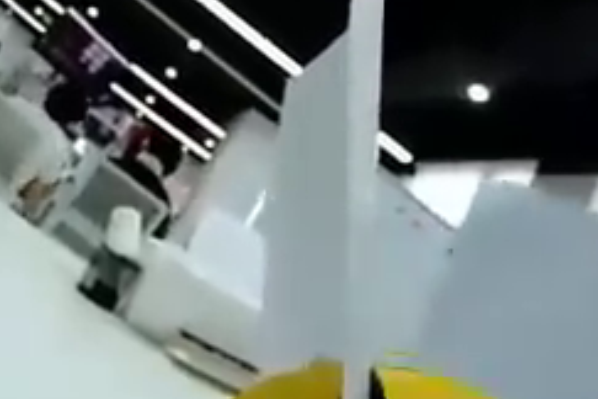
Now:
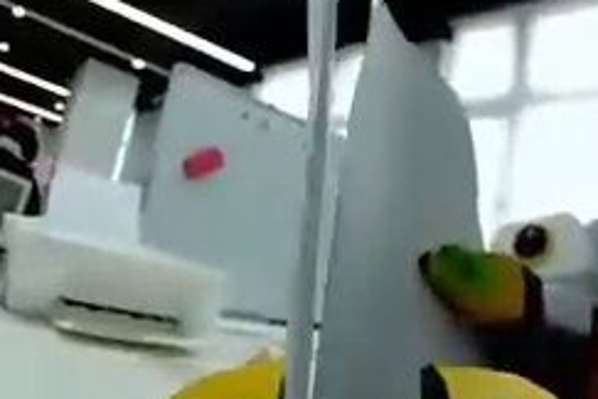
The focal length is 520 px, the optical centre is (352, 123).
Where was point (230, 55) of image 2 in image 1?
[390, 142]
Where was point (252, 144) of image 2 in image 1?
[400, 237]
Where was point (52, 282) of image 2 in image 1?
[177, 312]
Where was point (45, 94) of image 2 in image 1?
[198, 129]
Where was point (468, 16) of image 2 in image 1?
out of view
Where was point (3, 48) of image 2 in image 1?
[171, 74]
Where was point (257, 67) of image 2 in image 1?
[413, 161]
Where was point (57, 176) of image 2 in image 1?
[200, 211]
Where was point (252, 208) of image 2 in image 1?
[382, 297]
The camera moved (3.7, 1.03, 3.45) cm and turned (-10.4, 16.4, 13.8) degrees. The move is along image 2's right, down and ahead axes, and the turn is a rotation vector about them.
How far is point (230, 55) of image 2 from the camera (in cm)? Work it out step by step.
Same point in image 1: (390, 142)
Lens distortion: small
Corrected for the turn = (390, 142) rotated by (10.4, -16.4, -13.8) degrees = (232, 55)
Parallax in x = 232 - 230 = 2 px, too small to triangulate
Estimated depth: about 472.9 cm
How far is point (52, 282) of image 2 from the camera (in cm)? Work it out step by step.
Same point in image 1: (177, 312)
Lens distortion: too large to triangulate
Estimated depth: about 70.8 cm
